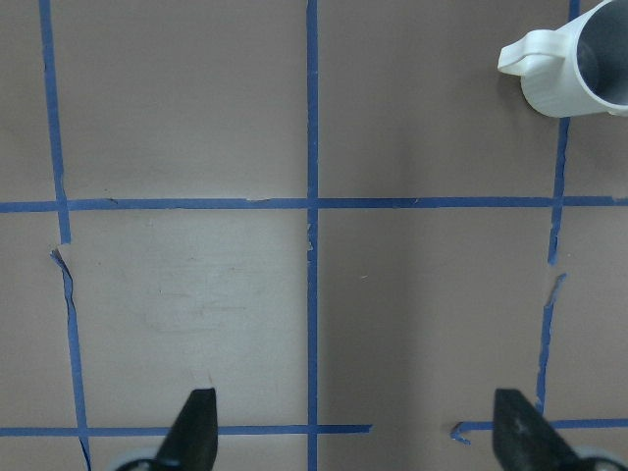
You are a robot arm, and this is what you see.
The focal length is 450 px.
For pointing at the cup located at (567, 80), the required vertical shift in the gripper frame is up.
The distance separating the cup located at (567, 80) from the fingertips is 31.1 cm.
